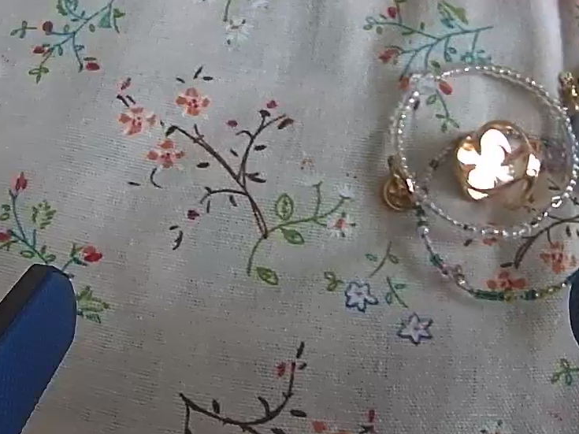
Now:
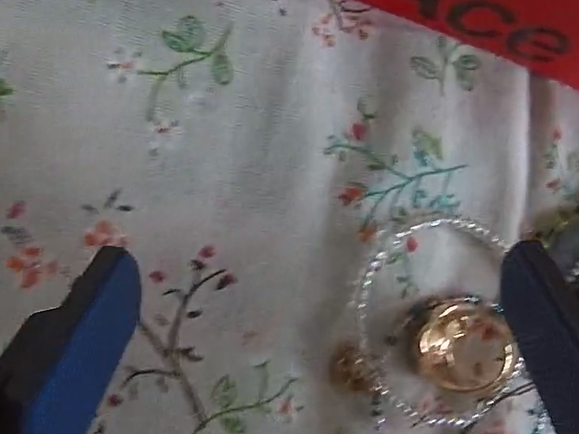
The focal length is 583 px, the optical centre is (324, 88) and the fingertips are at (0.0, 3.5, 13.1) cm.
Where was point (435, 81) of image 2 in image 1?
out of view
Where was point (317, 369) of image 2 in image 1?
[367, 191]
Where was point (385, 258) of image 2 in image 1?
[423, 98]
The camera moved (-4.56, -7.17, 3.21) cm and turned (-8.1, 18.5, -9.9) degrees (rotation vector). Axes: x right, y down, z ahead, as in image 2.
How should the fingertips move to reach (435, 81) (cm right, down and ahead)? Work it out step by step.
In image 1: out of view, so can't triangulate
Estimated depth ≈ 18.6 cm
Right of the camera = (x − centre x) × depth / focal length = (435 − 324) × 18.6 / 583 = 3.5 cm
Down from the camera = (y − centre y) × depth / focal length = (81 − 88) × 18.6 / 583 = -0.2 cm
Offset = (right, down, depth) − fingertips = (3.5, -0.2, 18.6) − (0.0, 3.5, 13.1) = (3.5, -3.7, 5.5) cm
Is that point where the fingertips would close? no
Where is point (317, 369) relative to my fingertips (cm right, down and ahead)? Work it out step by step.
In image 1: (367, 191)
Lens distortion: too large to triangulate
Estimated depth ≈ 14.2 cm
Right of the camera ≈ -0.2 cm
Down from the camera ≈ 7.4 cm
Offset = (right, down, depth) − fingertips = (-0.2, 7.4, 14.2) − (0.0, 3.5, 13.1) = (-0.2, 3.9, 1.1) cm
Is that point where the fingertips would close? no
